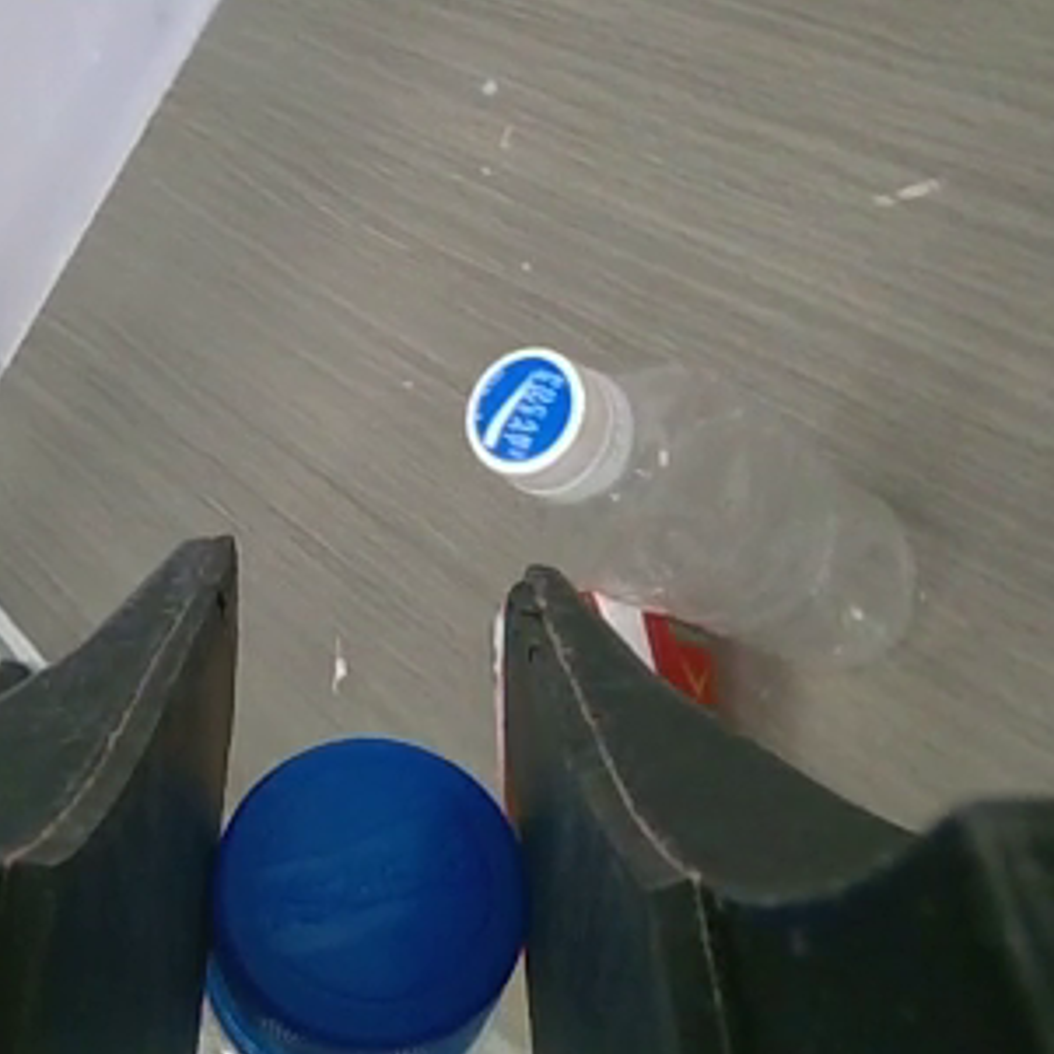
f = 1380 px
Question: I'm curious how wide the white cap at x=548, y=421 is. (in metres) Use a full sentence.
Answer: Width-wise, the white cap at x=548, y=421 comes in at 0.038 m.

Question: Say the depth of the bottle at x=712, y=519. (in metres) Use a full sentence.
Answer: In camera coordinates, the bottle at x=712, y=519 has a depth of 0.329 m.

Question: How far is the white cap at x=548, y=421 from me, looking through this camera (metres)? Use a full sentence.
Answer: The white cap at x=548, y=421 has a depth from the camera of 0.295 m.

